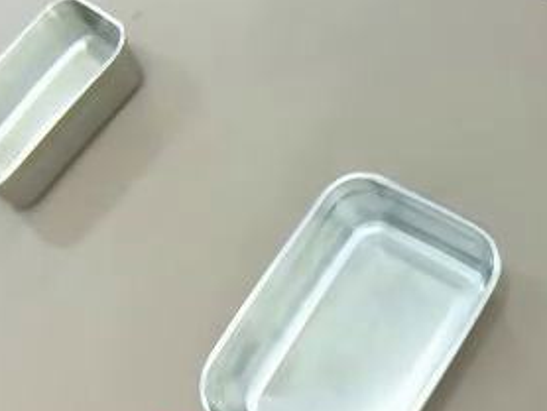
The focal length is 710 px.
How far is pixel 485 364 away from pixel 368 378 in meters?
0.076

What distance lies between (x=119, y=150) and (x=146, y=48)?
4.28 inches

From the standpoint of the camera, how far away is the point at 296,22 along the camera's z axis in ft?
1.992

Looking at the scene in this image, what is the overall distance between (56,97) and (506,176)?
42.2 cm

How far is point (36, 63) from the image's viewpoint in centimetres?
66.1

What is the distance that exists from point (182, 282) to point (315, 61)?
0.678 ft

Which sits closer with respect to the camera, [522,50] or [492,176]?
[492,176]

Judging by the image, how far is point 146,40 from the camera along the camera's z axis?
0.658 m

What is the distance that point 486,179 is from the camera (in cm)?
48.6

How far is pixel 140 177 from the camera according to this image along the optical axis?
0.586 m

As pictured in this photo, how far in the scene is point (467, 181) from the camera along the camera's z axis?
1.610 feet

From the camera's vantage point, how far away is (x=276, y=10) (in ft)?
2.035

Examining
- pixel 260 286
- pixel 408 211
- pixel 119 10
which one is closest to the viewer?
pixel 260 286

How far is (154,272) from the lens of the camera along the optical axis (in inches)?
21.33

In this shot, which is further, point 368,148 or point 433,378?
point 368,148

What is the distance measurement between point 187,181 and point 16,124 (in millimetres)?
215

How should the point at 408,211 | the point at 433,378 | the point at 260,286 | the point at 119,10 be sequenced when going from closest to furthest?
the point at 433,378 < the point at 260,286 < the point at 408,211 < the point at 119,10

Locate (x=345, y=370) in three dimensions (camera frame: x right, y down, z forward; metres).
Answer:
(0.046, 0.108, 0.459)

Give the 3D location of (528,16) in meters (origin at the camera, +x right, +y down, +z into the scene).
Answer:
(0.198, -0.154, 0.536)

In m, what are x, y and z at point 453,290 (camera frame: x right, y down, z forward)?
(0.118, 0.055, 0.459)

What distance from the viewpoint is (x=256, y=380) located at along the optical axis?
0.477 metres

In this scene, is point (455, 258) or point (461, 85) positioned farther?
point (461, 85)

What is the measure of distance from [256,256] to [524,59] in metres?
0.251
